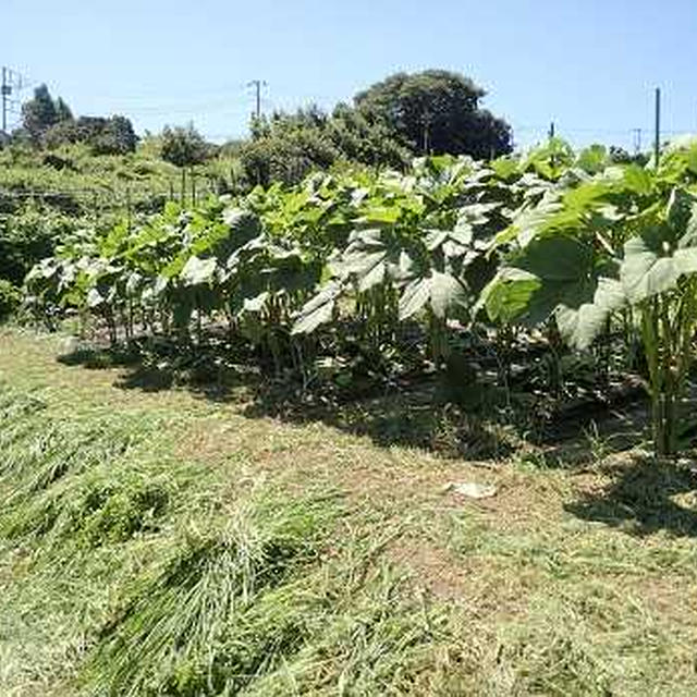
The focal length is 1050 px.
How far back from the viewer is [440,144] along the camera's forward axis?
37.8 meters

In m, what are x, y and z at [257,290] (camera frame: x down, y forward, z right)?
(-0.26, 4.69, -0.41)

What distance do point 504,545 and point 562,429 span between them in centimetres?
125

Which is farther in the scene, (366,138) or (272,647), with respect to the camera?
(366,138)

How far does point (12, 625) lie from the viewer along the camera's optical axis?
3.38 metres

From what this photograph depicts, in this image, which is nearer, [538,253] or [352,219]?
[538,253]

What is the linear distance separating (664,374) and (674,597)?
1073 mm

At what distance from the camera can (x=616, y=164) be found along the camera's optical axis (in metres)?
3.83

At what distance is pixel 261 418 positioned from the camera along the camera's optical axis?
448cm

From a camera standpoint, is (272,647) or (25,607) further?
(25,607)

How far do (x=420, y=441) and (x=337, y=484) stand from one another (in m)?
0.62

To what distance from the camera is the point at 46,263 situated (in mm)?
6676

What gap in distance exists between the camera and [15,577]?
3.75 meters

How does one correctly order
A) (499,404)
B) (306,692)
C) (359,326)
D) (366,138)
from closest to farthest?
(306,692) < (499,404) < (359,326) < (366,138)

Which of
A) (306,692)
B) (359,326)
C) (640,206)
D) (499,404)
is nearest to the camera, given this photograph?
(306,692)

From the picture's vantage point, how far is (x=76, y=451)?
4355 millimetres

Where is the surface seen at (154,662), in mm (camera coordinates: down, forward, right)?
(841, 2801, -520)

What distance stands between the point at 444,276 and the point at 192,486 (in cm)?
116

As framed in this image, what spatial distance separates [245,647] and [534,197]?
213 centimetres

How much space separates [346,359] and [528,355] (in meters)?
0.87

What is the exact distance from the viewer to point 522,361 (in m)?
4.85

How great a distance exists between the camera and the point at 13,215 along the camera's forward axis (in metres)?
12.8

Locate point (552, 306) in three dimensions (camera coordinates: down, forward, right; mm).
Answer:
(-124, 3104, 606)
